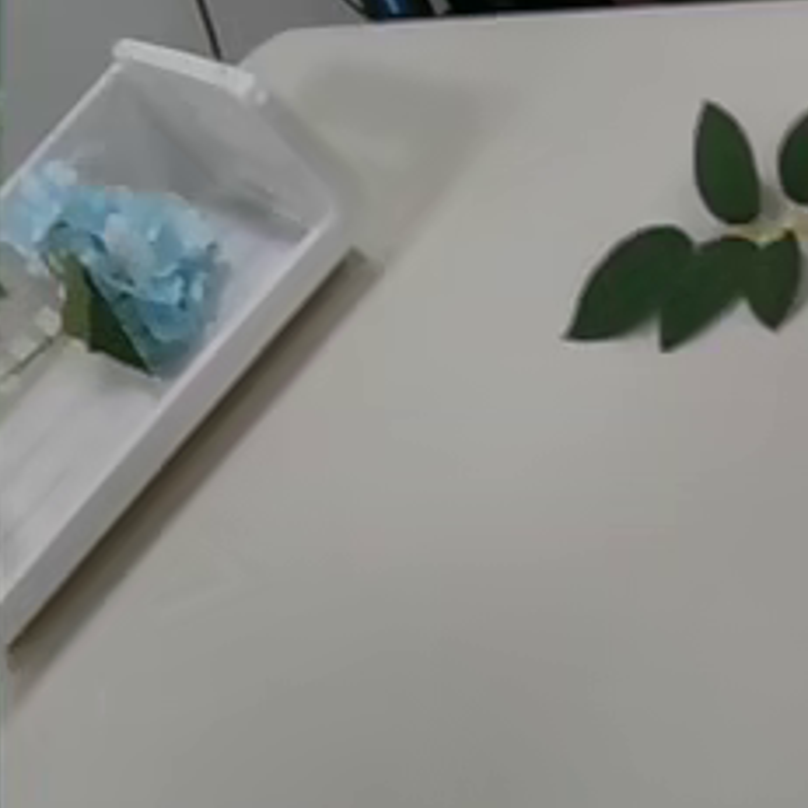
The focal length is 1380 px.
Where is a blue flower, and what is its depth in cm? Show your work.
Position in the image: (113, 246)
Endpoints: (71, 335), (142, 194)
Span in pixels = √((142 − 71)² + (335 − 194)²) = 158 px
Physical span ≈ 10.1 cm
Distance from the camera = focal length × physical span ÷ span in pixels = 1380 × 10.1 ÷ 158 = 88.2 cm
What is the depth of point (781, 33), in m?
0.679
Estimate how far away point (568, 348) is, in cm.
62.4
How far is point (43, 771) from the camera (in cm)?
67.1
